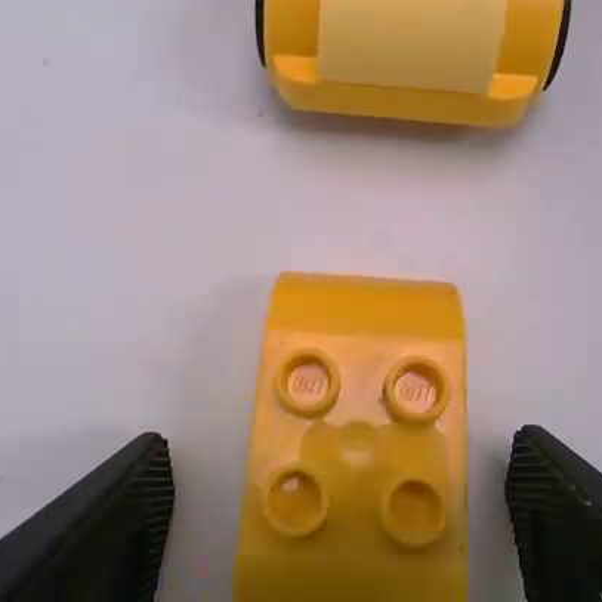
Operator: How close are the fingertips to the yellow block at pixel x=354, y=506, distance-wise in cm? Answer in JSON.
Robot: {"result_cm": 1.6}
